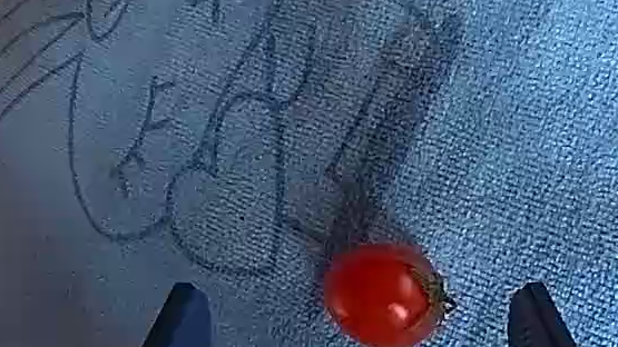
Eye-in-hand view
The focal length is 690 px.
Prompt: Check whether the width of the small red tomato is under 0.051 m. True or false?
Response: True

